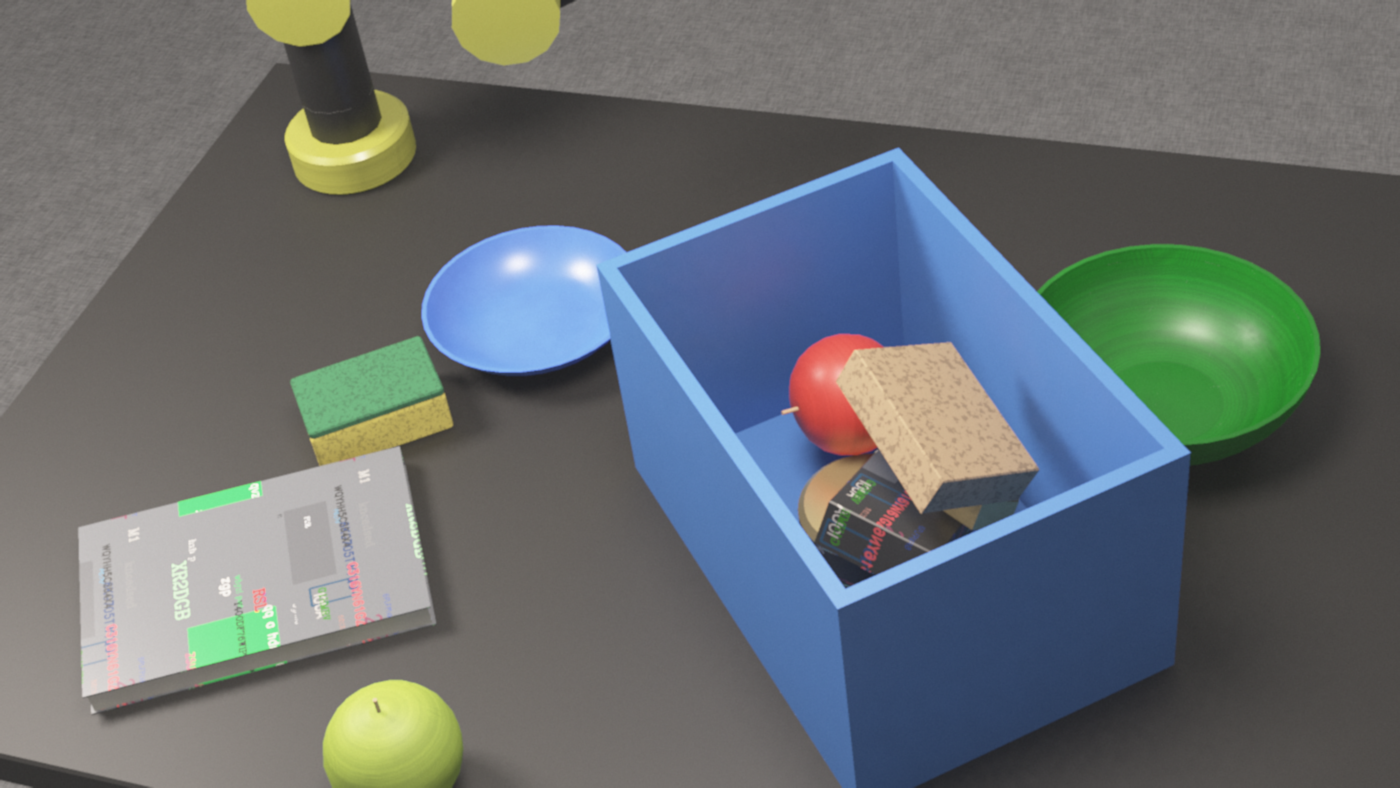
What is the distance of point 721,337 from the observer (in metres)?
1.240

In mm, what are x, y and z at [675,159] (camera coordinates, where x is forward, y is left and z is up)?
(1519, 18, 176)

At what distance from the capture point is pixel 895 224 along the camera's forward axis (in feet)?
4.086

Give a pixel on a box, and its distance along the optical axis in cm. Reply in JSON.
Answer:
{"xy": [936, 426], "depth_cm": 109.0}

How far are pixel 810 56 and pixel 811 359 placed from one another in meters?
2.002

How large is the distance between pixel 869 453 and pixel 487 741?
0.285 metres

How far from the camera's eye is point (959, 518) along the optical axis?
3.670 ft

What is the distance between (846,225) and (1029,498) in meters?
0.198

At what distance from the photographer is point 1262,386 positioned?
1261 mm

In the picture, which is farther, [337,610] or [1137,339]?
[1137,339]

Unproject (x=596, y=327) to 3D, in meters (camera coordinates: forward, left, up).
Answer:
(1.384, 0.071, 0.045)

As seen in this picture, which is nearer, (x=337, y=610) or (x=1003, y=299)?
(x=1003, y=299)

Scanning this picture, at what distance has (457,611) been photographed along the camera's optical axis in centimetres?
122.0

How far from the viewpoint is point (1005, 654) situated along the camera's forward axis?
1.053 meters

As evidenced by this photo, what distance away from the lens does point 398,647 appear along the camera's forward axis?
1205 millimetres

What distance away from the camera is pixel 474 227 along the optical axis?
148.7 cm

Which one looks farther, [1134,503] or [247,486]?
[247,486]

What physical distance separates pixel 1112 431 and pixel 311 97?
0.704 m
